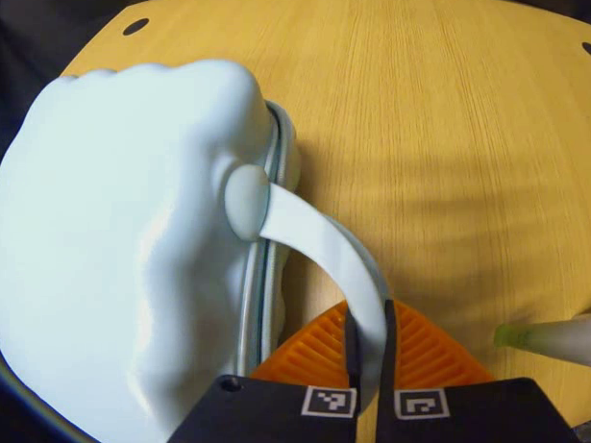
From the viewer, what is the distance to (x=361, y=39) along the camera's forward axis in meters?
0.316

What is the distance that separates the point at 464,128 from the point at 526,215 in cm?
12.1

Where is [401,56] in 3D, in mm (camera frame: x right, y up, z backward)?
(116, 223, -300)

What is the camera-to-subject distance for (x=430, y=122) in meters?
0.272

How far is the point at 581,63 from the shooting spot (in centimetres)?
25.5

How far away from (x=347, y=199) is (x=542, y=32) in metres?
0.459

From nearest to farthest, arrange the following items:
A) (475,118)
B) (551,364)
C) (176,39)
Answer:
1. (551,364)
2. (475,118)
3. (176,39)

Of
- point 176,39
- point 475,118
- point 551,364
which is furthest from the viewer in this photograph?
point 176,39

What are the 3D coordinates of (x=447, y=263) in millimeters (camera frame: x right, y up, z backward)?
(126, -44, -236)

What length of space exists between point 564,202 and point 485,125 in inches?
5.11

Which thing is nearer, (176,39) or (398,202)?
(398,202)

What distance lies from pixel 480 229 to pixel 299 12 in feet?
1.322

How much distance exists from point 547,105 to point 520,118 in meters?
0.060

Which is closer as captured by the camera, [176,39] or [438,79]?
[438,79]

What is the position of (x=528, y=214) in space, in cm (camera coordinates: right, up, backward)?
(21.8, 0.1, -23.2)

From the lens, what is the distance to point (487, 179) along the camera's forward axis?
248 mm

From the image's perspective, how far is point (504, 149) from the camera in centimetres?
25.1

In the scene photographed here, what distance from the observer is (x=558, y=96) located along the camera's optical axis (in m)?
0.253

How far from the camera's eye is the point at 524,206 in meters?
0.234

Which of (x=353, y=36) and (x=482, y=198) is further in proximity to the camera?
(x=353, y=36)

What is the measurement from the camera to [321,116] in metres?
0.293

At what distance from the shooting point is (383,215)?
25.7 cm
